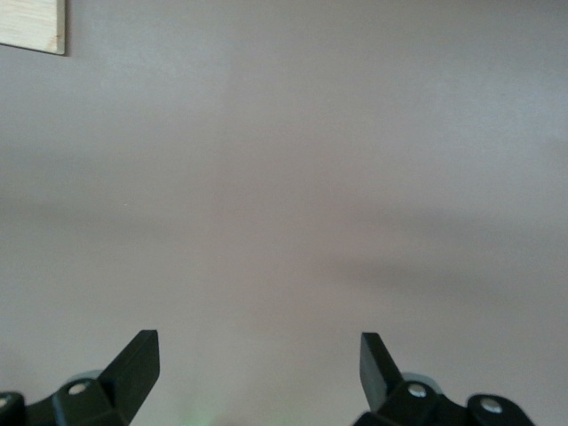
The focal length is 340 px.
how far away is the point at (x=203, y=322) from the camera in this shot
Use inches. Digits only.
23.3
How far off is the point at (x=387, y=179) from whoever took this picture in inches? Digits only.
20.4
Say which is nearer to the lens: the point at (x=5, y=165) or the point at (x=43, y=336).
point at (x=5, y=165)
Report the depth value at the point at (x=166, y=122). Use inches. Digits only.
19.9
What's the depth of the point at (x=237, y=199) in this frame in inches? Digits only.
20.9
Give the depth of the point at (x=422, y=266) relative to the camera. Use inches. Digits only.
21.7
